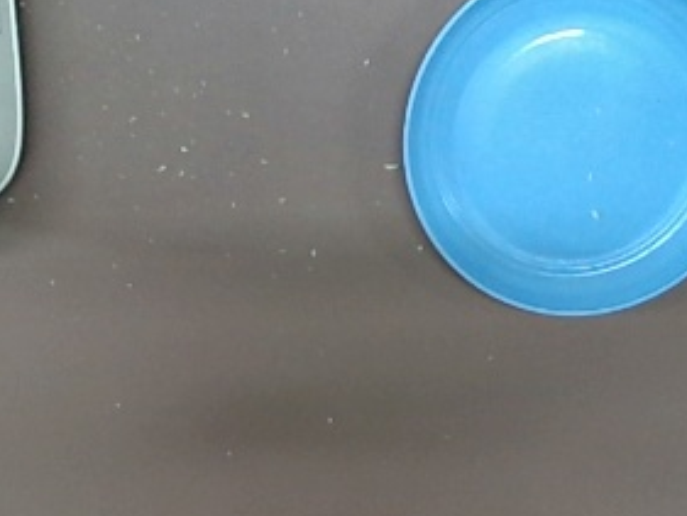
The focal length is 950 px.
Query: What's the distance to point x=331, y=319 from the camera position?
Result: 57.6 cm.
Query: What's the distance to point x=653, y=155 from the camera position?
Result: 54.0 cm.
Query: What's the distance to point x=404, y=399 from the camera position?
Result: 58.7 cm.
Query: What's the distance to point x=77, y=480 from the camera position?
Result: 60.5 cm.
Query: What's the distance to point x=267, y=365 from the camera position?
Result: 58.3 cm.
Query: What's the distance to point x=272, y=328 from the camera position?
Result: 57.8 cm.
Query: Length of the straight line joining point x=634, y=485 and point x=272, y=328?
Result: 25.2 cm.
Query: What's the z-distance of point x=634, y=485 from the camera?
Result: 59.7 cm.
